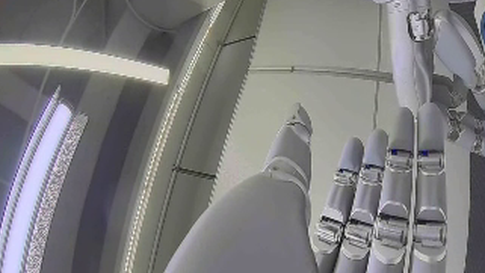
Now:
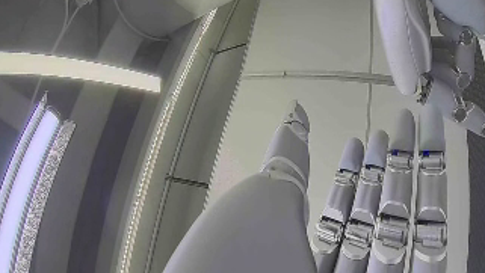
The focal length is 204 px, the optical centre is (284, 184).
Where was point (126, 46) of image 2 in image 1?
[133, 37]
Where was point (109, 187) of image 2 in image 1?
[116, 177]
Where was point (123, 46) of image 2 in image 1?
[130, 37]
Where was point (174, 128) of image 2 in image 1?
[181, 120]
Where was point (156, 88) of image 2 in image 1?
[163, 79]
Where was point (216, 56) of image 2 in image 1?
[224, 48]
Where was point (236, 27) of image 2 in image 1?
[244, 20]
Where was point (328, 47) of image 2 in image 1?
[336, 44]
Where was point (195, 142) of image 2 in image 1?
[202, 134]
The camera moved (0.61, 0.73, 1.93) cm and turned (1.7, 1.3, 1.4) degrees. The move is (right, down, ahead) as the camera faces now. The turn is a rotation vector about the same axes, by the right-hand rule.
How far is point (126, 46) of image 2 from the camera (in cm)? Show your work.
Match in image 1: (133, 37)
Lens distortion: too large to triangulate
Depth by eye ≈ 146.0 cm
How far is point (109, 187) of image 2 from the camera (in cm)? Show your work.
Match in image 1: (116, 177)
Lens distortion: too large to triangulate
Depth by eye ≈ 139.8 cm
